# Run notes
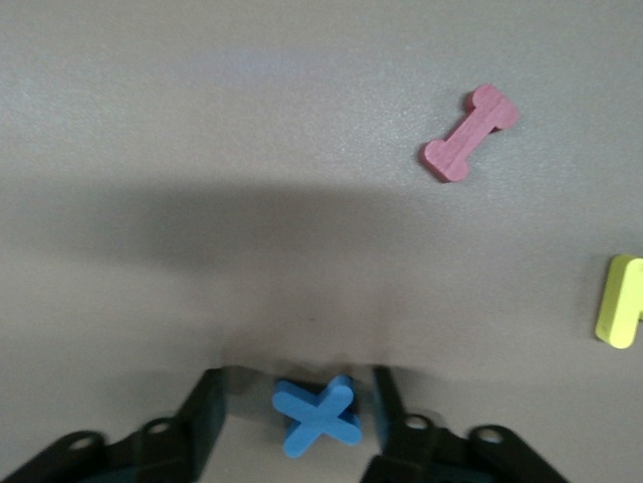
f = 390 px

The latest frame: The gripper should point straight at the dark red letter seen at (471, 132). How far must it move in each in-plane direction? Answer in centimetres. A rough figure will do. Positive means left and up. -6, 10
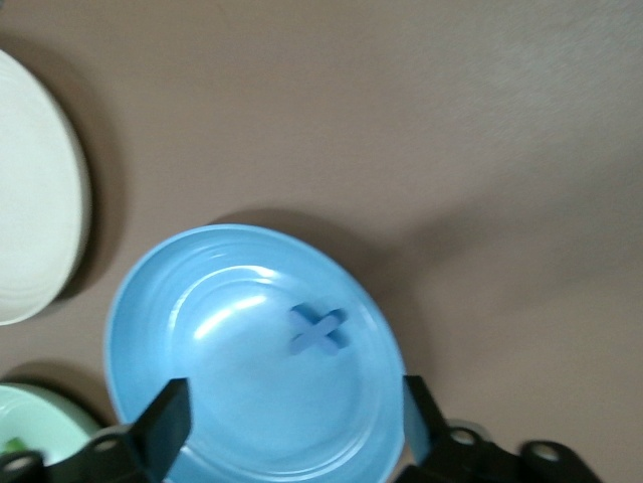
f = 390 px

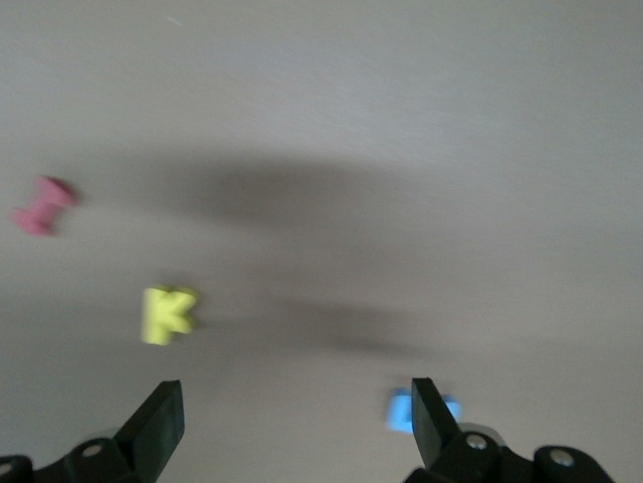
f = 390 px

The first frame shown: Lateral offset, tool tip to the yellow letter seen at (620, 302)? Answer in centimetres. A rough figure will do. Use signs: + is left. -12
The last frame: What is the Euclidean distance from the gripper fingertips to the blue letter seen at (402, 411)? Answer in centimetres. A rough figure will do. 10
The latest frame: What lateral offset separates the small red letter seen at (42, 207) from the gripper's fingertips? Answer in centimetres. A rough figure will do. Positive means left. 14
